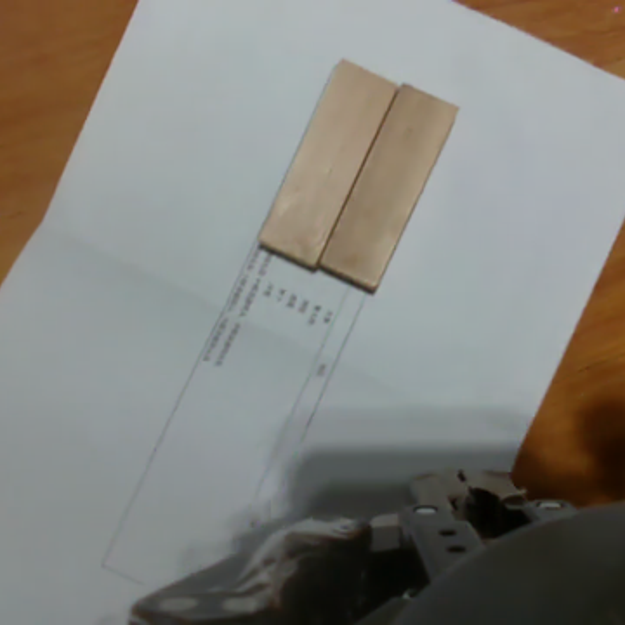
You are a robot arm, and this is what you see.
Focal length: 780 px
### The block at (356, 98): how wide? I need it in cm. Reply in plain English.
The estimated width of the block at (356, 98) is 2.5 centimeters.

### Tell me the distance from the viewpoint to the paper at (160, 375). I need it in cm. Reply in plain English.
From the lens, the paper at (160, 375) is about 31.3 centimeters away.

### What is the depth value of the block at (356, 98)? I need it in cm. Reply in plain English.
The distance between the lens and the block at (356, 98) is 30.0 centimeters.

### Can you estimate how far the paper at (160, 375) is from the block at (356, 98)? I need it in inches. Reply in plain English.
In the real scene, the block at (356, 98) and the paper at (160, 375) are separated by 5.2 inches, point to point.

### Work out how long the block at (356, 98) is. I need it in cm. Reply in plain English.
A ruler laid along the block at (356, 98) would read about 7.6 centimeters.

